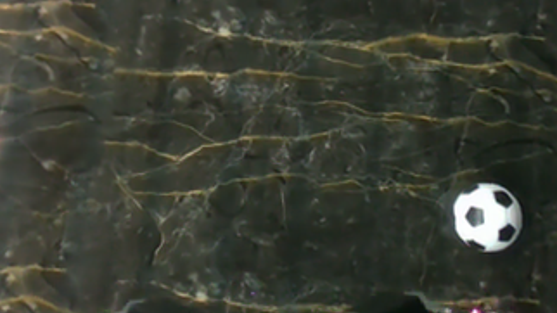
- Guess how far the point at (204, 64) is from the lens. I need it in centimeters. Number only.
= 43.9
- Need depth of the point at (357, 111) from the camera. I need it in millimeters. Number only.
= 439
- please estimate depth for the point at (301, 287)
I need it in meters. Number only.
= 0.433
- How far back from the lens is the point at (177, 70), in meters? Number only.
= 0.438
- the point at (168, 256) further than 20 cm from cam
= Yes
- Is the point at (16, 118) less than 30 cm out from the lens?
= No
